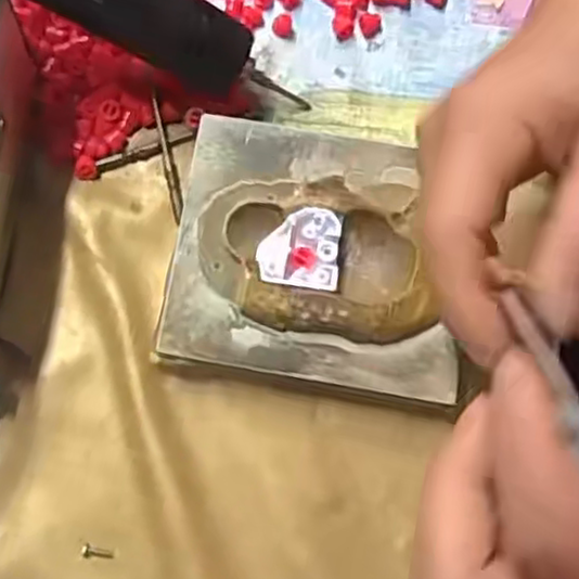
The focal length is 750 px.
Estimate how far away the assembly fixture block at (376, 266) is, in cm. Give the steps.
Endpoints: (157, 320), (460, 372)
Real size: about 12.6 cm
Size in the image = sqrt((460 - 157)^2 + (372 - 320)^2) = 307 px
Depth = focal length * real size / size in the image = 750 * 12.6 / 307 = 30.8 cm
